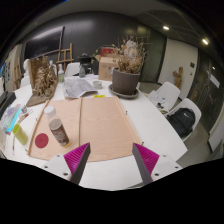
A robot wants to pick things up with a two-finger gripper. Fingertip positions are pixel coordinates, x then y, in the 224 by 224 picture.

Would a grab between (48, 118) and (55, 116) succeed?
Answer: No

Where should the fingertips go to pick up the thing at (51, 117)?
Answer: [[44, 121], [60, 113]]

